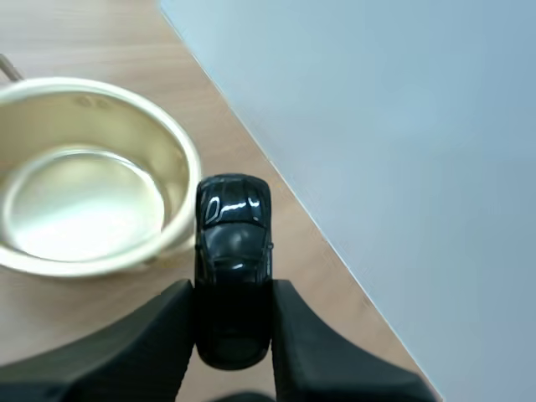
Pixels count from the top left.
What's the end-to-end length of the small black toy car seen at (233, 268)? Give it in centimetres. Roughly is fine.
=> 7cm
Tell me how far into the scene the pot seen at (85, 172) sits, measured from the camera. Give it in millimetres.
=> 288mm
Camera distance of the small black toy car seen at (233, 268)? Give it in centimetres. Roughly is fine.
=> 10cm
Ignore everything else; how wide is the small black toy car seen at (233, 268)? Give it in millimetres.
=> 26mm
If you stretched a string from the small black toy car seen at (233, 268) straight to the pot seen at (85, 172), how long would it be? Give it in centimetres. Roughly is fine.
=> 24cm
